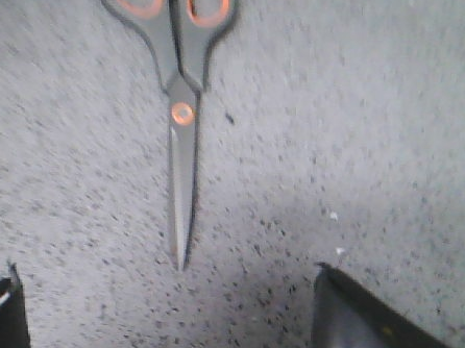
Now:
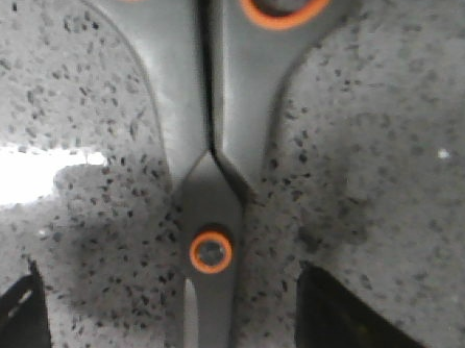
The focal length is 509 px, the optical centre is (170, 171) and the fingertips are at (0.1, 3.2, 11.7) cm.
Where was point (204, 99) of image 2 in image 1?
[176, 51]
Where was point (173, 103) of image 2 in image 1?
[162, 51]
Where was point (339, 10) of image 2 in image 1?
[229, 18]
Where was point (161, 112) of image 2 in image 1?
[157, 56]
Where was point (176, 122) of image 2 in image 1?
[164, 59]
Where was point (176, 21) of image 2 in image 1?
[163, 23]
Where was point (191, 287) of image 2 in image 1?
[174, 131]
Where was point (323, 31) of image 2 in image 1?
[223, 27]
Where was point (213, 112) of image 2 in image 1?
[180, 57]
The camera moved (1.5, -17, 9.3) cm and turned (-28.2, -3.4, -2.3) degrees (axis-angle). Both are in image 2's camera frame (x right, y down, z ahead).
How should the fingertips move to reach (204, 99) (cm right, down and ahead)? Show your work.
Same point in image 1: (176, 51)
Lens distortion: small
Corrected for the turn = (176, 51) rotated by (28.2, 3.4, 2.3) degrees = (226, -279)
Shift in y = -279 - 99 = -378 px
Pixels from centre = -279 - 171 = -450 px
Depth = (focal length * move down - pixels from centre * move ahead) / shift = (509 * (-17) - (-450) * 9.3) / (-378) = (-8653 - (-4185)) / (-378) = -4468 / (-378) = 11.8 cm
Right of the camera = (x - centre x) * depth / focal length = (204 - 170) * 11.8 / 509 = 0.8 cm
Down from the camera = (y - centre y) * depth / focal length = (99 - 171) * 11.8 / 509 = -1.7 cm
Offset = (right, down, depth) - fingertips = (0.8, -1.7, 11.8) - (0.1, 3.2, 11.7) = (0.7, -4.9, 0.1) cm
Would the fingertips close on that exact spot? no
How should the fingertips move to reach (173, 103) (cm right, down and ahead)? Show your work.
Same point in image 1: (162, 51)
Lens distortion: small
Corrected for the turn = (162, 51) rotated by (28.2, 3.4, 2.3) degrees = (207, -279)
Shift in y = -279 - 103 = -382 px
Pixels from centre = -279 - 171 = -450 px
Depth = (focal length * move down - pixels from centre * move ahead) / shift = (509 * (-17) - (-450) * 9.3) / (-382) = (-8653 - (-4185)) / (-382) = -4468 / (-382) = 11.7 cm
Right of the camera = (x - centre x) * depth / focal length = (173 - 170) * 11.7 / 509 = 0.1 cm
Down from the camera = (y - centre y) * depth / focal length = (103 - 171) * 11.7 / 509 = -1.6 cm
Offset = (right, down, depth) - fingertips = (0.1, -1.6, 11.7) - (0.1, 3.2, 11.7) = (0.0, -4.8, 0.0) cm
Would the fingertips close on that exact spot? no
